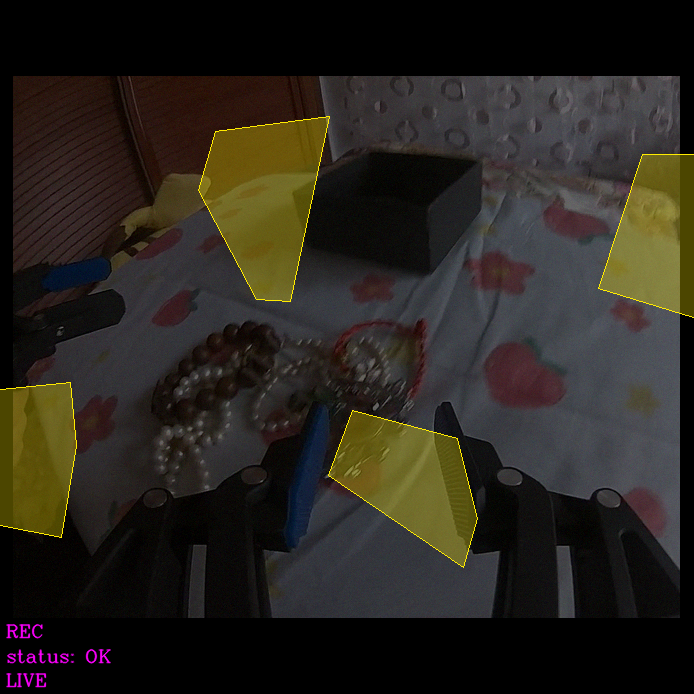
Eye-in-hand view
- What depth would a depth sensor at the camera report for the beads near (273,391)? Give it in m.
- 0.19 meters.
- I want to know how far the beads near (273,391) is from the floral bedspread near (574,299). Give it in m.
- 0.21 meters.
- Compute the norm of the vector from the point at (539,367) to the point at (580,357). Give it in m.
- 0.03 meters.
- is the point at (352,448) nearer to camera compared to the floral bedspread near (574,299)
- Yes.
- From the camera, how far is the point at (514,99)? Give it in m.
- 1.34 meters.
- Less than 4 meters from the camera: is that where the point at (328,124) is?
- Yes.
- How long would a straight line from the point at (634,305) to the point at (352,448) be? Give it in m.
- 0.23 meters.
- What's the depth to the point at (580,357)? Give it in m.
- 0.17 meters.
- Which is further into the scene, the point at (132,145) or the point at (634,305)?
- The point at (132,145).
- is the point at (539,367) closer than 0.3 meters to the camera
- Yes.
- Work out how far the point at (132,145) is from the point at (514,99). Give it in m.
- 1.88 meters.
